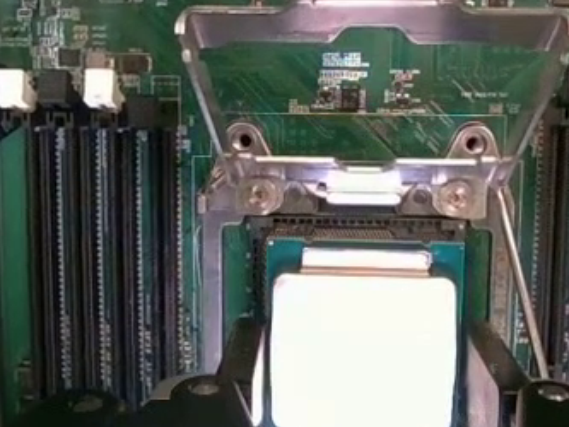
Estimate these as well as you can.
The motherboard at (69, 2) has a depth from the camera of 16.4 cm.
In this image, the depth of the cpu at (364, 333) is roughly 14.5 cm.
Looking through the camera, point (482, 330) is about 14.6 cm away.
